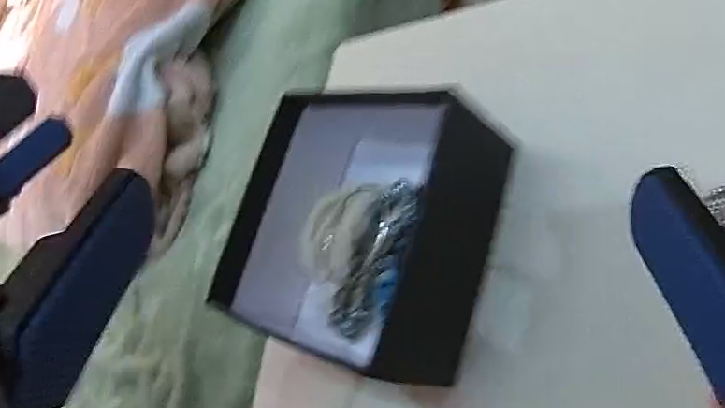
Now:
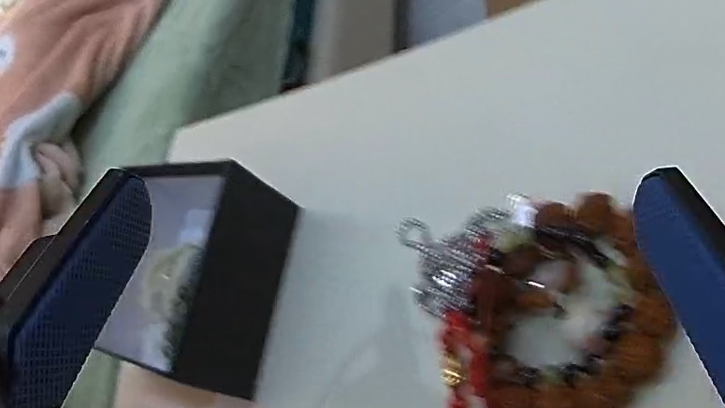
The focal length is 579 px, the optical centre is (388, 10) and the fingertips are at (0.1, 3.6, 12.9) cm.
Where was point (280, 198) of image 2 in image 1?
[493, 135]
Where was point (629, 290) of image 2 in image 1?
out of view
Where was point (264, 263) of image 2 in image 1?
[478, 214]
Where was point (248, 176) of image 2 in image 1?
[461, 106]
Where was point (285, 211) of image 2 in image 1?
[500, 151]
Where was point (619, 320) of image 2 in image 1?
out of view
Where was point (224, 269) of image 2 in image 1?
[440, 224]
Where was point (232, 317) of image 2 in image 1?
[443, 278]
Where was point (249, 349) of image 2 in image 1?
[456, 321]
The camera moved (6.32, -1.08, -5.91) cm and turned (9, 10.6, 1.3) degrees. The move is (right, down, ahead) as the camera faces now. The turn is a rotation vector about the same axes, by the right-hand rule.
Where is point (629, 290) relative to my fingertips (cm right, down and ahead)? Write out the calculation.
In image 1: out of view, so can't triangulate
Depth ~ 18.2 cm
Right of the camera ~ 8.9 cm
Down from the camera ~ 10.3 cm
Offset = (right, down, depth) - fingertips = (8.9, 10.3, 18.2) - (0.1, 3.6, 12.9) = (8.8, 6.7, 5.3) cm
Is that point where the fingertips would close? no
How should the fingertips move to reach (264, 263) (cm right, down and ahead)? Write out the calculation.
In image 1: (478, 214)
Lens distortion: too large to triangulate
Depth ~ 27.4 cm
Right of the camera ~ -6.4 cm
Down from the camera ~ 13.1 cm
Offset = (right, down, depth) - fingertips = (-6.4, 13.1, 27.4) - (0.1, 3.6, 12.9) = (-6.5, 9.5, 14.5) cm
Is that point where the fingertips would close? no
